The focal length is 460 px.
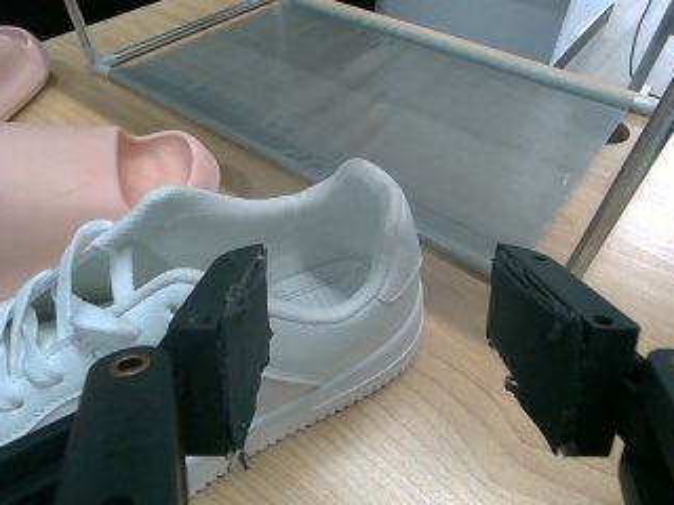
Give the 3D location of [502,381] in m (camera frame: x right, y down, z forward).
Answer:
(0.086, 0.067, 0.237)

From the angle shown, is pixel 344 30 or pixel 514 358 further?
pixel 344 30

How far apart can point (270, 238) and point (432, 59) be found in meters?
0.34

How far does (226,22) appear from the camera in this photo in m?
0.54

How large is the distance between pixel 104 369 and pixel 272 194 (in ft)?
0.91

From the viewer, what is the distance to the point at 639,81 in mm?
1486

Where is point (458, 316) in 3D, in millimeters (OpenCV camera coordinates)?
(70, 37, 264)

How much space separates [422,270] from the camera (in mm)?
287

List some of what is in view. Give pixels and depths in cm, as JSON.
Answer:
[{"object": "larger white sneaker", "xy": [348, 261], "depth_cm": 24.8}]

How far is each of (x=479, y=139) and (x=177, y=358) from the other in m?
0.35

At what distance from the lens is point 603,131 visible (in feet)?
1.25

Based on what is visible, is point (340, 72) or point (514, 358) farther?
point (340, 72)

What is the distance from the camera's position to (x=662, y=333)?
25.5 cm

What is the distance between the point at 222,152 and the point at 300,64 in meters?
0.16

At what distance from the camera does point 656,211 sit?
32.0 centimetres

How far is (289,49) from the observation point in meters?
0.49

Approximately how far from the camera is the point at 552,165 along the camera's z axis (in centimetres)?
35.2

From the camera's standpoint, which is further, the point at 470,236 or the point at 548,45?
the point at 548,45
